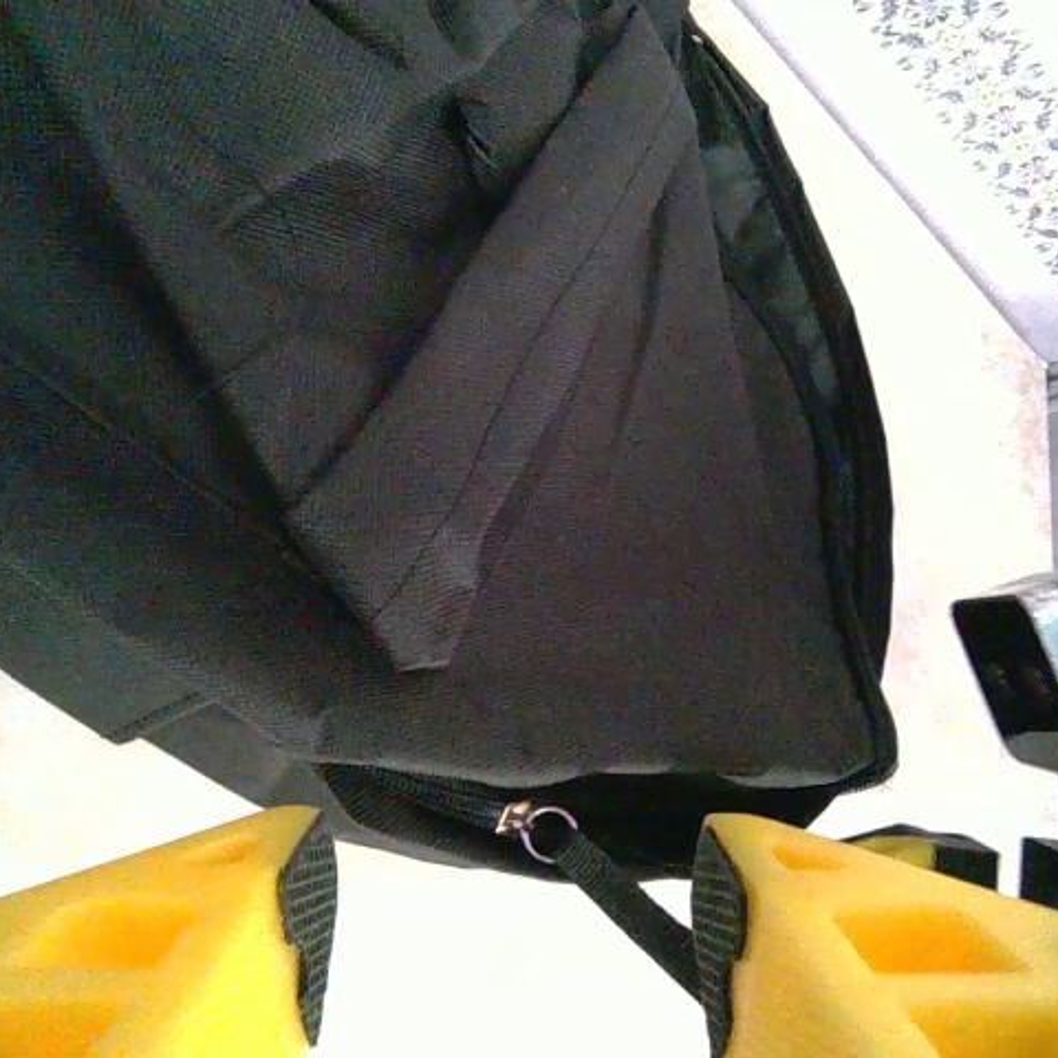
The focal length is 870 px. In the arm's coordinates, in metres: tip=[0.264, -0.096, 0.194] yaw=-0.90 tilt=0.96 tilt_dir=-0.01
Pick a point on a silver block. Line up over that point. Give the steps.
Silver block: pixel (1052, 673)
Spot straight below the gripper: (49, 783)
Gap right in the image ≈ 0.144 m
Gap up in the image ≈ 0.026 m
Image right, in the arm's axes = (cos(yaw), sin(yaw)) = (cos(-0.90), sin(-0.90)) = (0.622, -0.783)
Image up, in the arm's axes = (-sin(yaw), cos(yaw)) = (0.783, 0.622)
Move = gap right × image right + gap up × image up = 0.144 × (0.622, -0.783) + 0.026 × (0.783, 0.622) = (0.110, -0.097) m
New position = tip + move = (0.264, -0.096) + (0.110, -0.097) = (0.374, -0.193) m
Distance to move = √(0.110² + (-0.097)²) = 0.147 m
Lined up before moving (within 0.02 m)? 0.147 ≥ 0.02, so no
